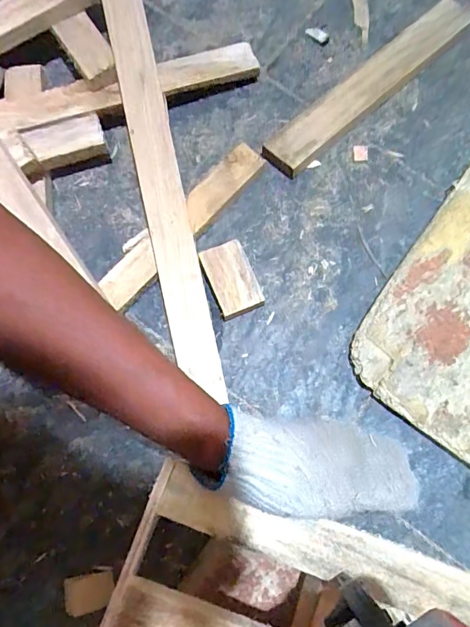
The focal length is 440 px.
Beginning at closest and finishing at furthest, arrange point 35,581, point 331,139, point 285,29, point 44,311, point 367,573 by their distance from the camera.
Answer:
point 44,311
point 367,573
point 35,581
point 331,139
point 285,29

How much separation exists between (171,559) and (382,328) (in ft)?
0.92

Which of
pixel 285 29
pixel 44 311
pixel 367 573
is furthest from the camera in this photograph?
pixel 285 29

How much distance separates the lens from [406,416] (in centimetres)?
39.5

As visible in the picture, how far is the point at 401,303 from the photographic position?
41.5cm

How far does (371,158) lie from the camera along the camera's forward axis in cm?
47.5

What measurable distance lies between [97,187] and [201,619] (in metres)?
0.40

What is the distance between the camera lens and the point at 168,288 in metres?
0.41

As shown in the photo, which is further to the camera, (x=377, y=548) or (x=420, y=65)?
(x=420, y=65)

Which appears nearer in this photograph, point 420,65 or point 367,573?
point 367,573

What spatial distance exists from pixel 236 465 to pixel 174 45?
463 mm

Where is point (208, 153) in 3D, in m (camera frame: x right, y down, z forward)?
(-0.028, -0.171, 0.481)

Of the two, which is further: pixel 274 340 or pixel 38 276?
pixel 274 340

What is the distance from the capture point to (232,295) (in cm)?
42.0

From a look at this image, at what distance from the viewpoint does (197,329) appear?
40.3 centimetres

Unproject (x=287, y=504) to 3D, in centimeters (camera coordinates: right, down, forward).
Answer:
(3.2, 11.6, 26.4)

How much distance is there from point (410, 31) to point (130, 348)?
47.1 cm

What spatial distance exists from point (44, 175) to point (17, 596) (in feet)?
1.30

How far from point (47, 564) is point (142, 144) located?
0.39 m

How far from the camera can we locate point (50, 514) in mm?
400

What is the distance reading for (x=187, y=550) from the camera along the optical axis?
0.39 metres

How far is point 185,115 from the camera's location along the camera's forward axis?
49.4 cm

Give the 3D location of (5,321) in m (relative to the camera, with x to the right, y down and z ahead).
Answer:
(-0.131, 0.005, 0.256)
